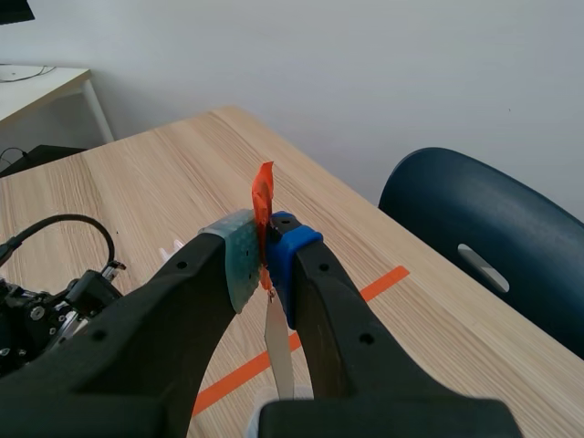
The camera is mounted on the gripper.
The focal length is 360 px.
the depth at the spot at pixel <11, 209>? around 67.2 cm
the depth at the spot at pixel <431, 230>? around 64.1 cm
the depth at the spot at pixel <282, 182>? around 71.0 cm
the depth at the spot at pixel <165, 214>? around 65.0 cm
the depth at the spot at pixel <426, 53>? around 94.7 cm
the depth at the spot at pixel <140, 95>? around 126.7 cm
